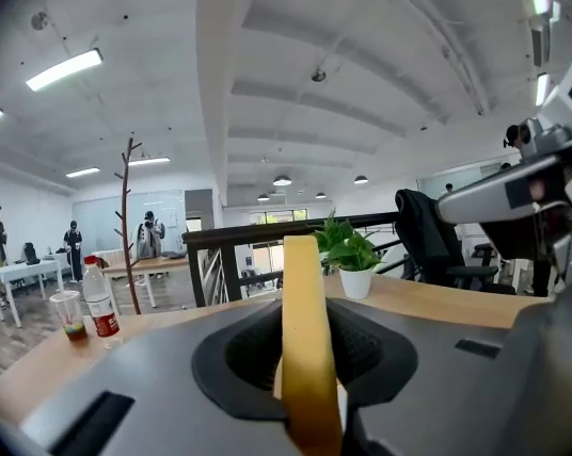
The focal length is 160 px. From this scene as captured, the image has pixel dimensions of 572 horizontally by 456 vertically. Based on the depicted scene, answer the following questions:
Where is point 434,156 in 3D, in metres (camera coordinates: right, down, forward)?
(5.132, -2.506, 3.979)

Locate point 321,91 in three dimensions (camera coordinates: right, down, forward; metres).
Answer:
(0.690, -2.864, 2.681)

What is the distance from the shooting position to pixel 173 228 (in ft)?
14.472

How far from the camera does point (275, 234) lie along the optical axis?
735 mm

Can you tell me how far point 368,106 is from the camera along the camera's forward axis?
10.031 ft

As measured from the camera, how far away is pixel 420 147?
4152 mm

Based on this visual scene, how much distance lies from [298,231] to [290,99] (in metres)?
3.550

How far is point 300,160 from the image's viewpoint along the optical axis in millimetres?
5688

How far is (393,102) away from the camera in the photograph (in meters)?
2.790

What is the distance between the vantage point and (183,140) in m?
3.846

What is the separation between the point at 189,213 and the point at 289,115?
13.288 feet

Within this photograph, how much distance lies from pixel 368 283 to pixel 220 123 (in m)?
1.986

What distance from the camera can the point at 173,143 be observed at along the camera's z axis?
3.860 metres

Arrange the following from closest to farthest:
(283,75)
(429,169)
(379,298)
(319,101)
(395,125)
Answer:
1. (379,298)
2. (283,75)
3. (319,101)
4. (395,125)
5. (429,169)

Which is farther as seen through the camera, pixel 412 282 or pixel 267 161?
pixel 267 161

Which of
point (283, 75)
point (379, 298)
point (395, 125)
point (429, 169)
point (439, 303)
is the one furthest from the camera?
point (429, 169)

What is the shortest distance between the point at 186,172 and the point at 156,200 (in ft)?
4.092

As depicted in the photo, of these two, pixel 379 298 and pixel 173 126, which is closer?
pixel 379 298

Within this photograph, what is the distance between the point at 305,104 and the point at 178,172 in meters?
4.090

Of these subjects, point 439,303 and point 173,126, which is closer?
point 439,303

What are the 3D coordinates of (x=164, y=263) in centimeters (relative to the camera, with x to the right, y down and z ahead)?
(-109.9, 32.7, 129.0)

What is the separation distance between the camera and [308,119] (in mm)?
3696

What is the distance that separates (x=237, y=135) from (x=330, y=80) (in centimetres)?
273.7
